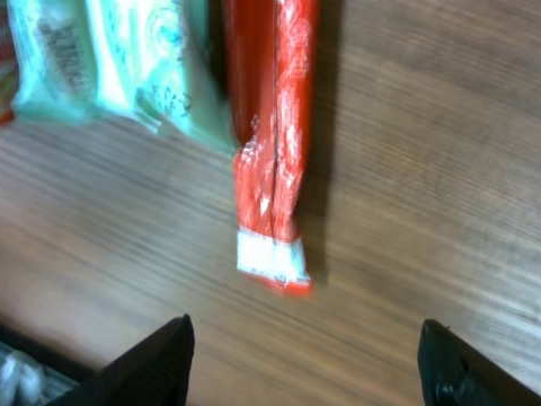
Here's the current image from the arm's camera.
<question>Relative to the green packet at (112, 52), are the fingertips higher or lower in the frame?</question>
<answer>lower</answer>
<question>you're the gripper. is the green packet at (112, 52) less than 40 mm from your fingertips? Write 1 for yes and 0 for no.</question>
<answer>0</answer>
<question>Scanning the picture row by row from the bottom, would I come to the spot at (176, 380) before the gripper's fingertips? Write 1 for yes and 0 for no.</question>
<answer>1</answer>
